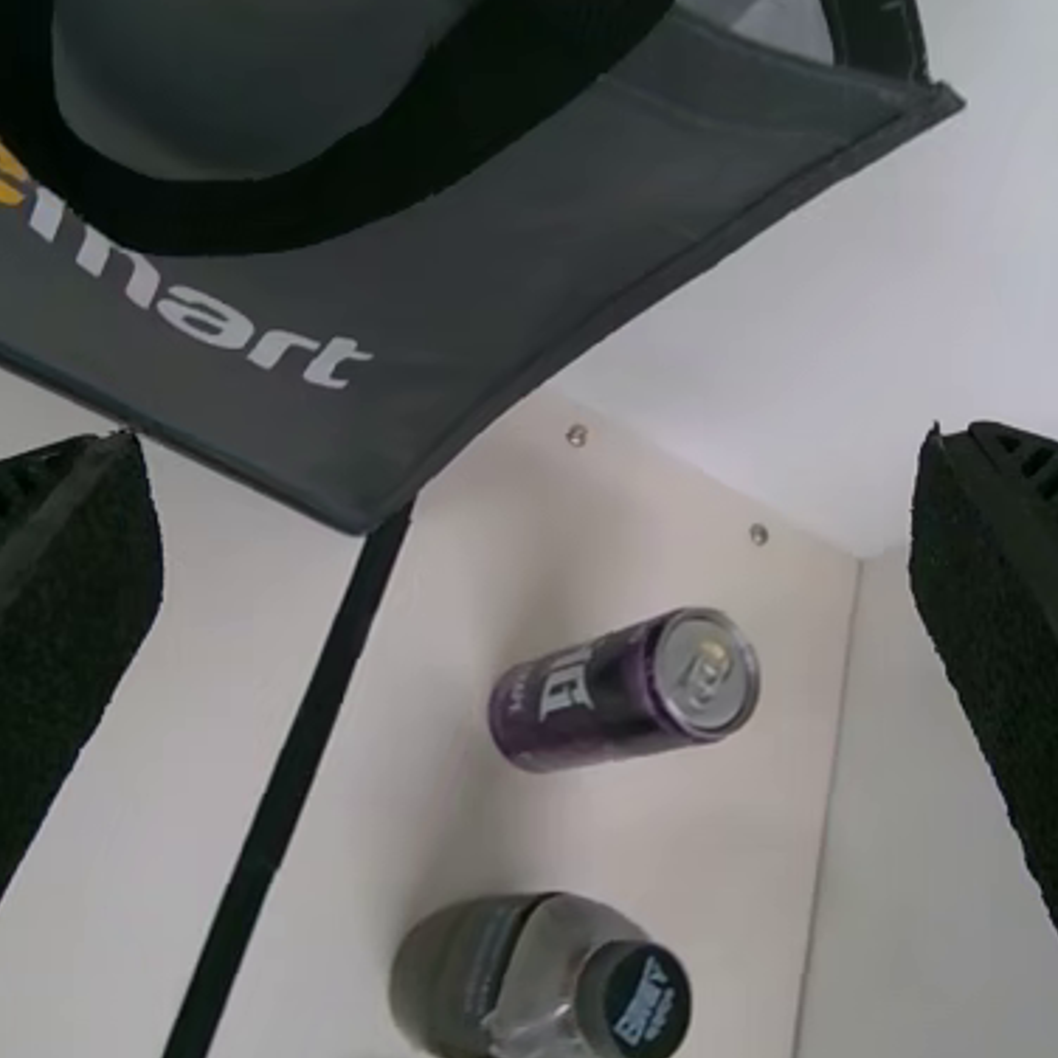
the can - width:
5.4 centimetres
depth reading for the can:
46.8 centimetres
